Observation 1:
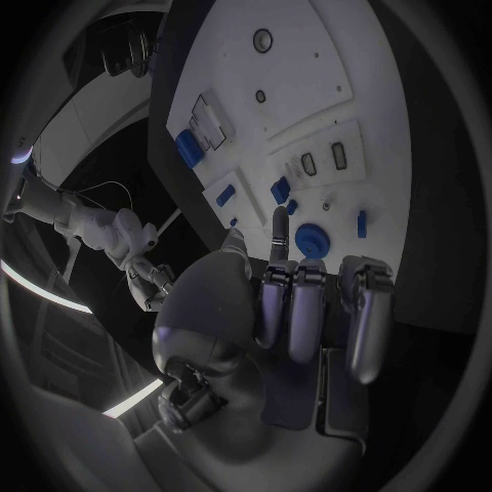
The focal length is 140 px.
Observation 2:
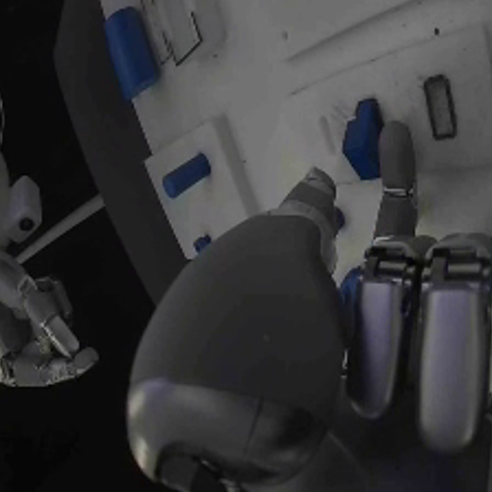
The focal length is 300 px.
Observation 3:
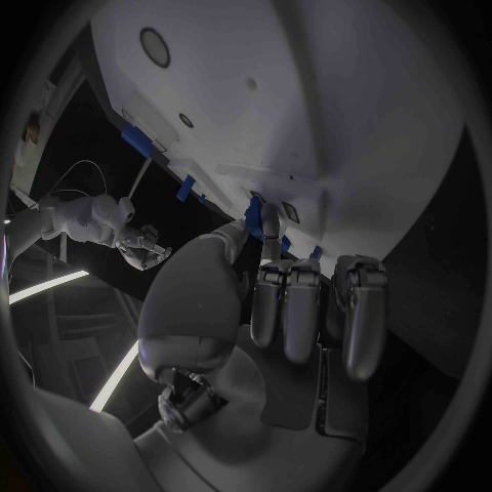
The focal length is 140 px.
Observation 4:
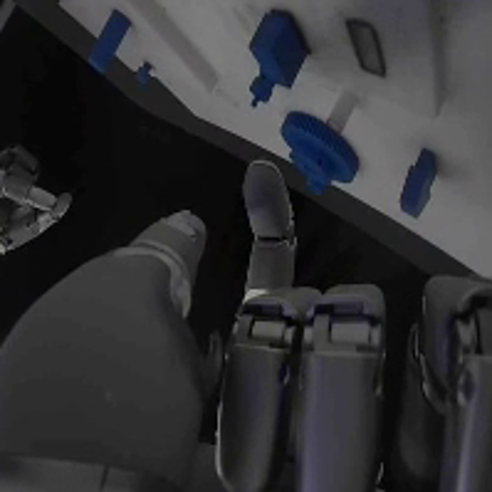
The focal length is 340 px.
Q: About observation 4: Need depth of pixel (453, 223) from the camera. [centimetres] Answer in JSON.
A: {"estimate_cm": 19.5}
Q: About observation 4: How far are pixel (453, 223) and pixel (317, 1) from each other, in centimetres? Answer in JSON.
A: {"estimate_cm": 15.0}
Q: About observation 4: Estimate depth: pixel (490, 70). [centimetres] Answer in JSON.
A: {"estimate_cm": 8.7}
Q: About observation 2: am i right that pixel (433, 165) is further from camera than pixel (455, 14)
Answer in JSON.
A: {"estimate": true}
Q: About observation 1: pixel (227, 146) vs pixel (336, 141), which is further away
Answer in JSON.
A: {"estimate": "pixel (227, 146)"}
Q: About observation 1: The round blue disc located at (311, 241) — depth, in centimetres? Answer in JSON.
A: {"estimate_cm": 20.4}
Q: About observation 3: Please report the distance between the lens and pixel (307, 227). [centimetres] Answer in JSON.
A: {"estimate_cm": 11.0}
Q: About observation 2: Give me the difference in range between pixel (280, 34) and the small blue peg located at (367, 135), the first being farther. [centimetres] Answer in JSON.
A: {"estimate_cm": 2.7}
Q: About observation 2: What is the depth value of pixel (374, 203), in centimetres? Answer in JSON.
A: {"estimate_cm": 16.4}
